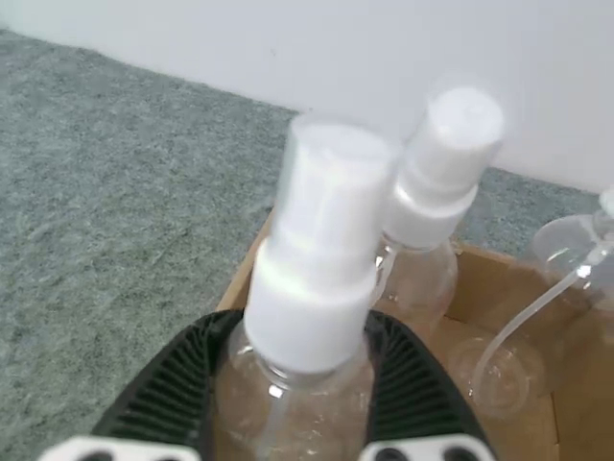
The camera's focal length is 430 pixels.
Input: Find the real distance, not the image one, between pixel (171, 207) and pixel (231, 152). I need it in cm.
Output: ~6.6 centimetres.
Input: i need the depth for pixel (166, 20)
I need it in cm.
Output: ~33.7 centimetres.
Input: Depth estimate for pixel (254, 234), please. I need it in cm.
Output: ~26.1 centimetres.
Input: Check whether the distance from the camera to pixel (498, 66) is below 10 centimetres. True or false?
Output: False.
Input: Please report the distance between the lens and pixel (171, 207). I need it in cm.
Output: ~26.8 centimetres.
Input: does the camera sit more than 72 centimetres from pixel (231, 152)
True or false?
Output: False.
